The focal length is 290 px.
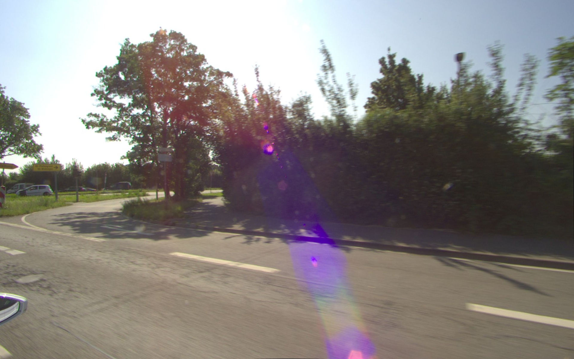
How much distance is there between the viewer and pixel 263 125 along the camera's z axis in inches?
586

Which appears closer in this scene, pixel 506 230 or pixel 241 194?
pixel 506 230

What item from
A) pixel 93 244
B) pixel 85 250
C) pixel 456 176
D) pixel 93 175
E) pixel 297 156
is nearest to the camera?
pixel 85 250

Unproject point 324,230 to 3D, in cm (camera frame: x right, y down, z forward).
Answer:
(120, 141, 945)

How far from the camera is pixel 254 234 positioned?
9.78 metres

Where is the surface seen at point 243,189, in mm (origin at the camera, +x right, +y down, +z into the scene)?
(-2095, 199, 14058)

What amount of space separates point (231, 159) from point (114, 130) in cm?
1257

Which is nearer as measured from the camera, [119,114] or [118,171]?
[119,114]

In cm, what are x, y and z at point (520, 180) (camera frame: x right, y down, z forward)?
(645, -11, 810)

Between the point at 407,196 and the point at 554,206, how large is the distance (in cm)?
371

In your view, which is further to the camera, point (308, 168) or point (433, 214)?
point (308, 168)

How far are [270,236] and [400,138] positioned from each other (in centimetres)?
531

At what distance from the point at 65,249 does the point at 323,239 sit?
6.67 metres

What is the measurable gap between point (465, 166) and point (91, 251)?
10331mm

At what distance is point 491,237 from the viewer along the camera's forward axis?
7.84 metres

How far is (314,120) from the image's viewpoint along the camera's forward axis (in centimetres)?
1147

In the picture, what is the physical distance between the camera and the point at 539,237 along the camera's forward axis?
25.0 ft

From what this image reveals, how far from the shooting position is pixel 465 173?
872cm

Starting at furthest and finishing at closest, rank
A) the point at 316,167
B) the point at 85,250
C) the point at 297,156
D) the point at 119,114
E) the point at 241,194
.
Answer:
the point at 119,114 > the point at 241,194 > the point at 297,156 > the point at 316,167 > the point at 85,250

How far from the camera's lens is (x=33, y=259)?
631 centimetres

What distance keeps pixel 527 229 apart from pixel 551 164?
1.79m

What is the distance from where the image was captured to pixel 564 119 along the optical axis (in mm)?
7684

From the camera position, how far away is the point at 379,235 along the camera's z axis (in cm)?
856
